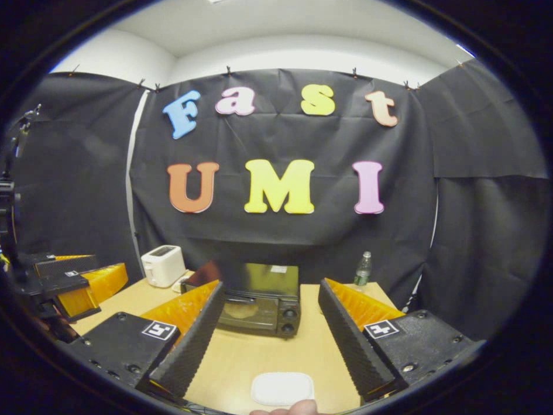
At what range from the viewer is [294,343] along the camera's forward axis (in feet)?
1.339

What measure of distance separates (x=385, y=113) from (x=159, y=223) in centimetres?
157.1

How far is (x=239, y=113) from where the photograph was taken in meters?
0.919

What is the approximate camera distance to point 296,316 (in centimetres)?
39.7

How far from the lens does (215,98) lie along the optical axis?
91.2 cm

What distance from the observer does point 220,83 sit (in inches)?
35.38

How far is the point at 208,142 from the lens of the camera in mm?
932

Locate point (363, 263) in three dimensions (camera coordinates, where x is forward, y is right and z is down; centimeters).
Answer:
(69.5, 36.8, 26.1)

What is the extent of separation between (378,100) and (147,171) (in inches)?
60.67

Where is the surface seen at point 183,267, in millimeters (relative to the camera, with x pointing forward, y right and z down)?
(835, -477, 351)

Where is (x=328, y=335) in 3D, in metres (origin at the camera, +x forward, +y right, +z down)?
(0.435, 0.167, 0.445)

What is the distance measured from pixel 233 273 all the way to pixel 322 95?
3.751ft

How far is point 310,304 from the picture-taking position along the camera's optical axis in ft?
2.037

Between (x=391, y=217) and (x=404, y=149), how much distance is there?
1.536ft

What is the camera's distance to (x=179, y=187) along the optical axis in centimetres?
94.6

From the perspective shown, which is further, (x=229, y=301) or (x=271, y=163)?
(x=271, y=163)

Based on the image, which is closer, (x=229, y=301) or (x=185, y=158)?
(x=229, y=301)

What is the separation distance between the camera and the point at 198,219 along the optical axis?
0.964 meters

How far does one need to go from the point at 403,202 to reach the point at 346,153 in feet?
1.476

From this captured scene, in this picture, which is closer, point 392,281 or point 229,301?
point 229,301

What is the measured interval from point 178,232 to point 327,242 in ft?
2.704
